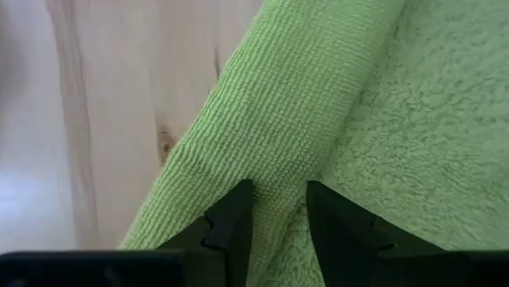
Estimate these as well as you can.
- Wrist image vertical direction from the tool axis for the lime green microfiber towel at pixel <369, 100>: up
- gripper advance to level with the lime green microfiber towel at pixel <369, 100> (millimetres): 15
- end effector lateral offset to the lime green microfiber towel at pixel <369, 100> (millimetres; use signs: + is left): -36
